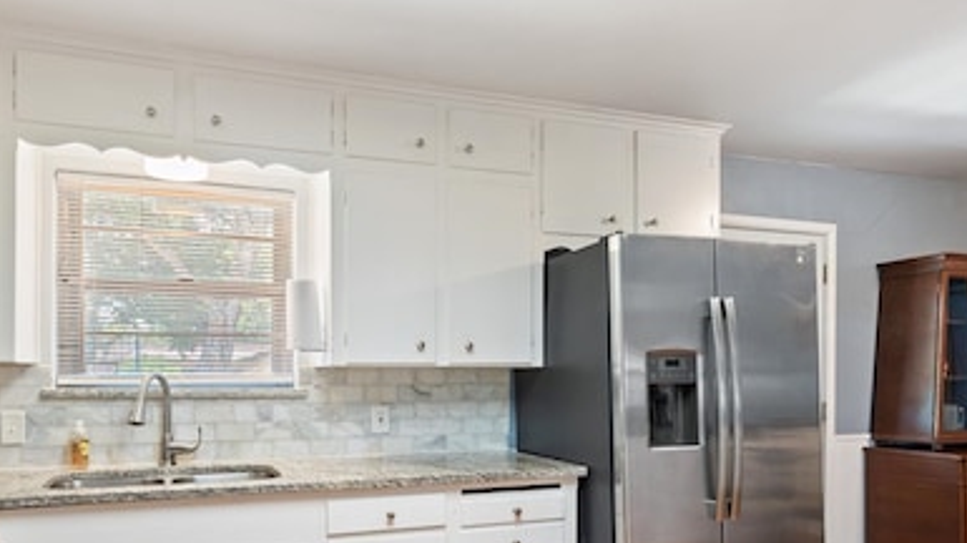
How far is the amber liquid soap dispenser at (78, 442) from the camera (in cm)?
280.3
